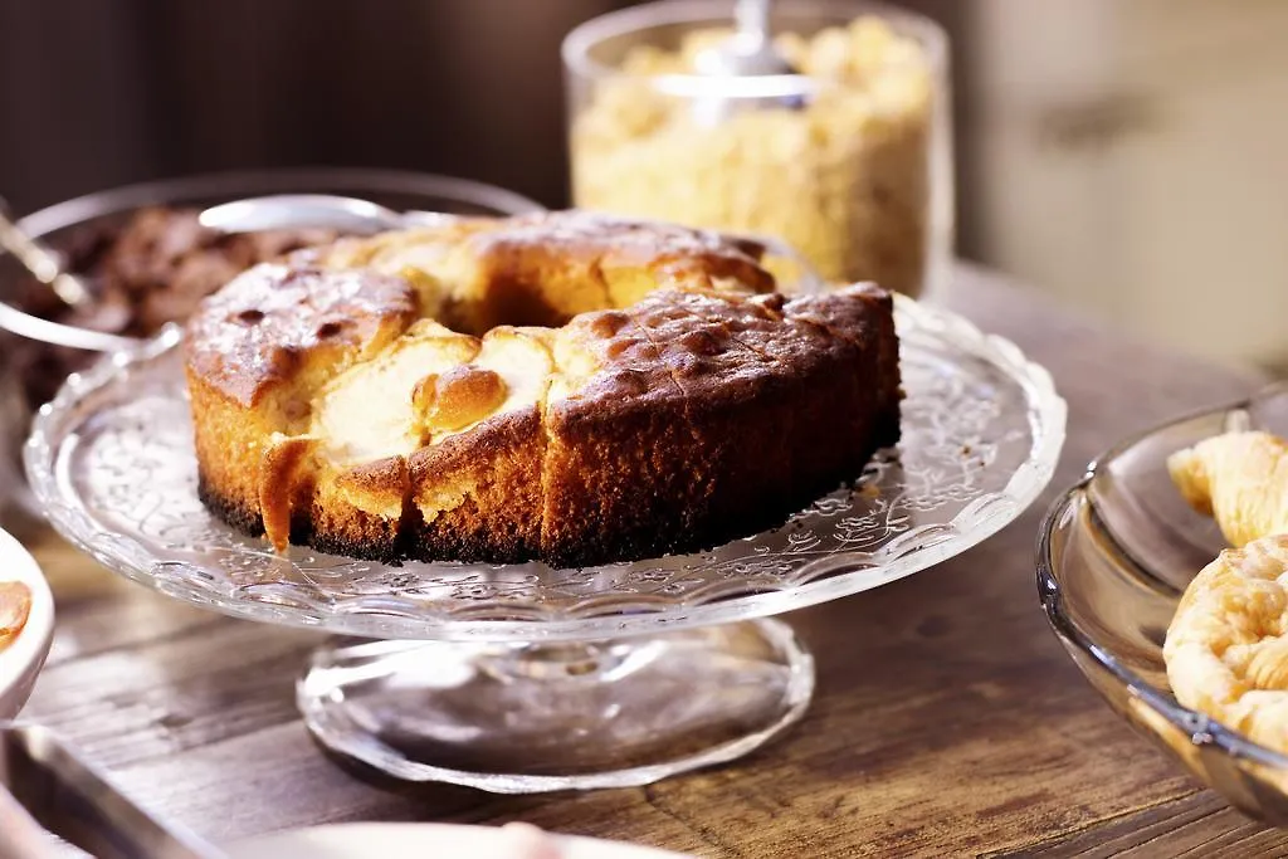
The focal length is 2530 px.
How far are point <469, 574> and point <214, 389> from each other in centimeters?
10.4 centimetres

What is the depth value of the cake stand base in centimeters?
82.7 centimetres

Estimate depth: the fluted glass plate rim. Give it in centimeters.
71.7 centimetres

What's the 3D distance the fluted glass plate rim @ <572, 629> to the cake stand base @ <559, 706> in centimeters?
11.5 centimetres

Which is more close to camera, point <628, 151> or point <882, 381>?
point <882, 381>

What's the z-distance of point <214, 389> from the camera in centimeters?
78.8 centimetres

